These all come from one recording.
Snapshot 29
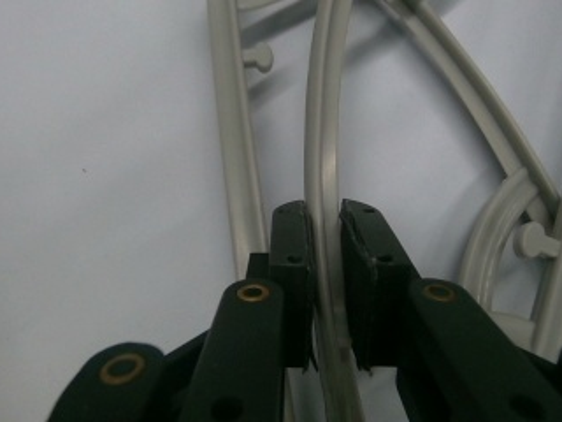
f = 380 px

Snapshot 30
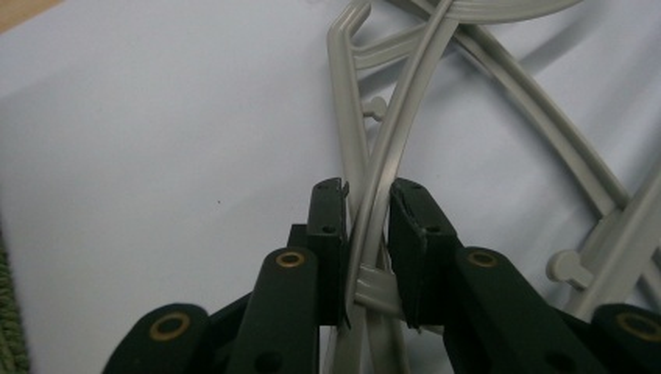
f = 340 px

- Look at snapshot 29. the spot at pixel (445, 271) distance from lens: 11.9 centimeters.
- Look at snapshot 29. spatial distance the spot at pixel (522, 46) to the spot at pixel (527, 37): 0.4 centimeters.
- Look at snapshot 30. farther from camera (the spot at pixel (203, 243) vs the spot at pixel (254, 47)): The spot at pixel (254, 47).
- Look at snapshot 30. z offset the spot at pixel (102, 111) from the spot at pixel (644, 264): 7.5 centimeters.
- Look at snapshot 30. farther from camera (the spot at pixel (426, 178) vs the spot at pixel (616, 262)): The spot at pixel (426, 178).
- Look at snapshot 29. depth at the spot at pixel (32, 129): 14.3 centimeters.
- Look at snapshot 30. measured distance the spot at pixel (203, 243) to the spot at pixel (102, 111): 9.1 centimeters.
